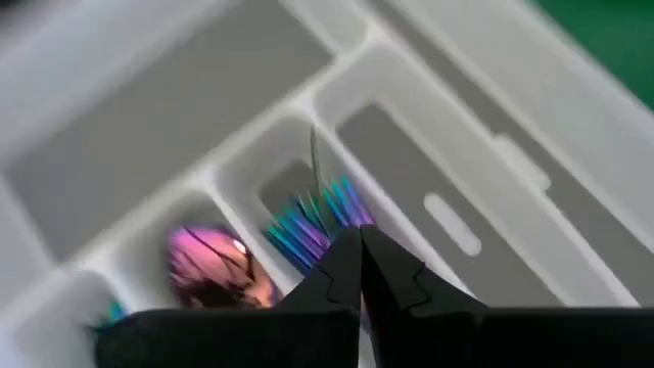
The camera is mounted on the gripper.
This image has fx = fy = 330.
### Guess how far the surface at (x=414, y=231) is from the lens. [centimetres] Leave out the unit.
19.4

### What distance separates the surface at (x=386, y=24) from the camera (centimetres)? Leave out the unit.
23.0

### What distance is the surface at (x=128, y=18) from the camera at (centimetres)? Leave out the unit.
21.1

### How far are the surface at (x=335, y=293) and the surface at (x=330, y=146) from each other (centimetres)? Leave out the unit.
12.3

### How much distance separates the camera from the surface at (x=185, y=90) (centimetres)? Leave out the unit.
22.6

